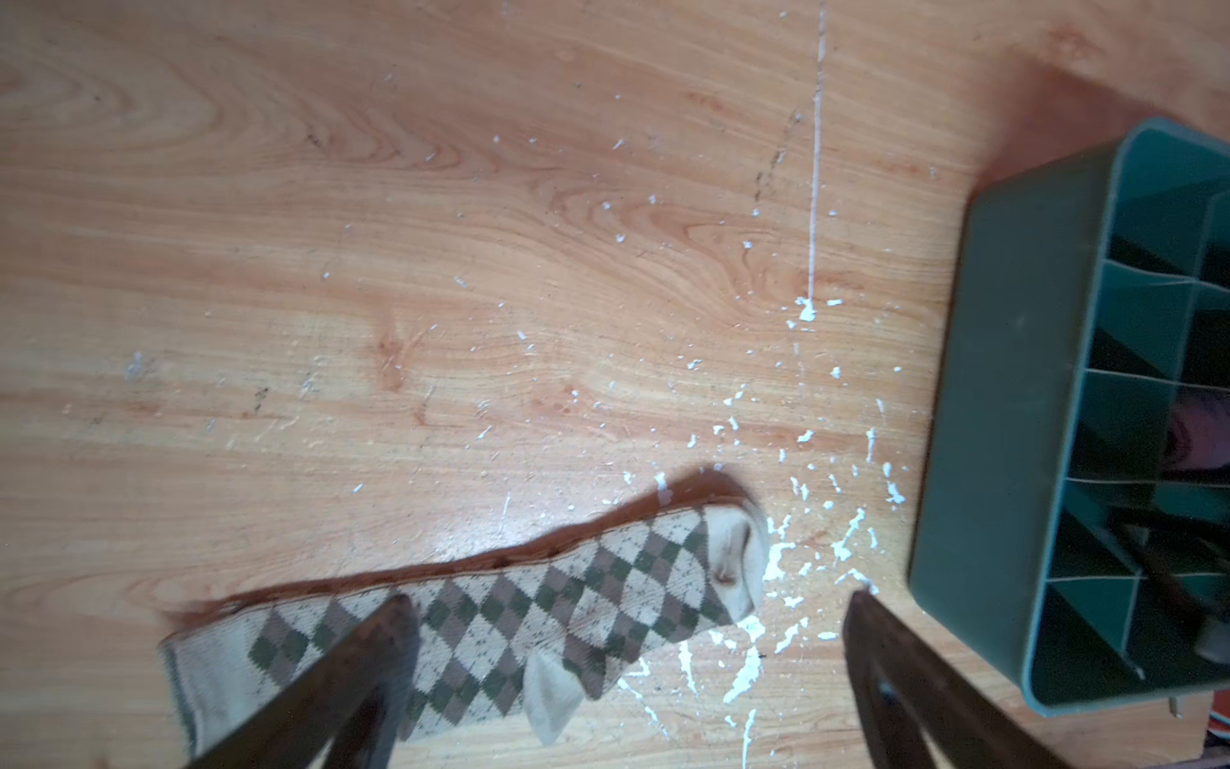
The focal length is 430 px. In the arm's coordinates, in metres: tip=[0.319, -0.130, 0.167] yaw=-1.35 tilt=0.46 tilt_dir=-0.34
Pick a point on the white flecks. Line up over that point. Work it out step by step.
White flecks: at (744, 676)
Going straight down, the gripper lands at: (550, 444)
Gap right in the picture ≈ 0.127 m
Gap up in the picture ≈ -0.158 m
Picture right, in the arm's axes = (cos(yaw), sin(yaw)) = (cos(-1.35), sin(-1.35)) = (0.219, -0.976)
Picture up, in the arm's axes = (-sin(yaw), cos(yaw)) = (0.976, 0.219)
Move = gap right × picture right + gap up × picture up = 0.127 × (0.219, -0.976) + (-0.158) × (0.976, 0.219) = (-0.126, -0.159) m
Goal = tip + move = (0.319, -0.130) + (-0.126, -0.159) = (0.193, -0.289) m
Length of the move = √((-0.126)² + (-0.159)²) = 0.203 m
Lined up before moving (within 0.02 m)? 0.203 ≥ 0.02, so no
